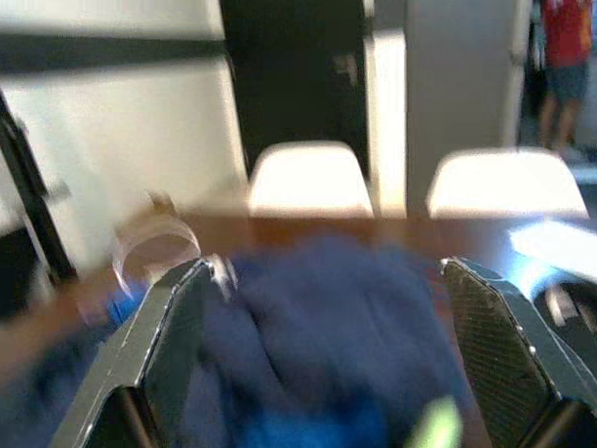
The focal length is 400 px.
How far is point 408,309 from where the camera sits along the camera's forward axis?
0.298 m

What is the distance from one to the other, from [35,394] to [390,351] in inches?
9.57

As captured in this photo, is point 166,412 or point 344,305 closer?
point 166,412

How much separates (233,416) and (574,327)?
0.317 metres

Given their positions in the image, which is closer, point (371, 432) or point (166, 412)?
point (166, 412)

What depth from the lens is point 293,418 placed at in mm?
263

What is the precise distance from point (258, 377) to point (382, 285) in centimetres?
12.3

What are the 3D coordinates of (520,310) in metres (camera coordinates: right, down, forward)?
(0.045, 0.018, 0.079)

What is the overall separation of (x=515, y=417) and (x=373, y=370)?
0.623 ft

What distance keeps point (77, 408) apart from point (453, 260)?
3.57 inches

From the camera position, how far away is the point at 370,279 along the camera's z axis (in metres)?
0.335

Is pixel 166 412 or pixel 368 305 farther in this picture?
pixel 368 305

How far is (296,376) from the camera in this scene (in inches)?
10.87

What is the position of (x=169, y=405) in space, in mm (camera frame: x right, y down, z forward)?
(-25, 35, 76)

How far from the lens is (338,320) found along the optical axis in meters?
0.293

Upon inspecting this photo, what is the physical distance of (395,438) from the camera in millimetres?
241

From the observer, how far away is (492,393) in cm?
8.3

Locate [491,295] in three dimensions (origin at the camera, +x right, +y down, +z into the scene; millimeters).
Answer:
(42, 15, 86)

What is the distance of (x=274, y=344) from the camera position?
0.295 metres

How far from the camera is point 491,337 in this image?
8.4 cm

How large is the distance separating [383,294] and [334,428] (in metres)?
0.108
